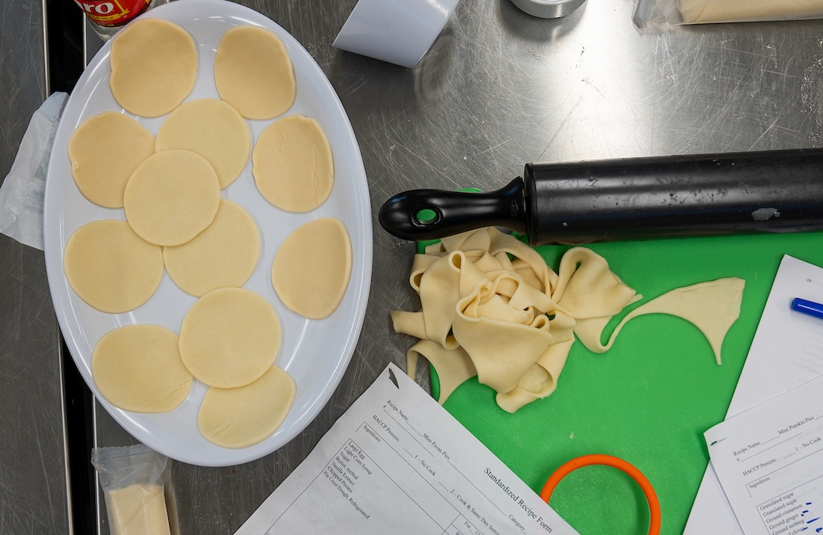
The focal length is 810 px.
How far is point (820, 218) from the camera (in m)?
0.55
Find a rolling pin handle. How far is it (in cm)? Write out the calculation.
Position in the image: (453, 212)
Opposite edges: (378, 219), (524, 205)
Span in pixels = √((524 − 378)² + (219 − 205)²) = 147 px
True span ≈ 10.1 cm
Depth = focal length × true span / span in pixels = 810 × 10.1 / 147 = 55.7 cm
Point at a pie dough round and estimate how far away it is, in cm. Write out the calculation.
Position in the image: (230, 338)
Opposite edges: (189, 370), (270, 305)
Span in pixels = √((270 − 189)² + (370 − 305)²) = 104 px
True span ≈ 7.7 cm
Depth = focal length × true span / span in pixels = 810 × 7.7 / 104 = 60.0 cm
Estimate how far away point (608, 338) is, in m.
0.61
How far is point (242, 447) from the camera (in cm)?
57.5
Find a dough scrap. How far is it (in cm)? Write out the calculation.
Position in the image: (532, 311)
Opposite edges: (391, 316), (739, 304)
Span in pixels = √((739 − 391)² + (316 − 304)²) = 348 px
True span ≈ 26.0 cm
Depth = focal length × true span / span in pixels = 810 × 26.0 / 348 = 60.5 cm
